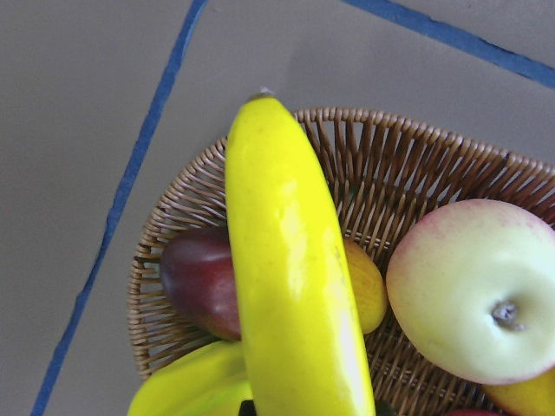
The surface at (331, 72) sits 9in from the camera.
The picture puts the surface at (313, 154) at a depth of 5in.
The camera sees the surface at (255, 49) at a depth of 10in.
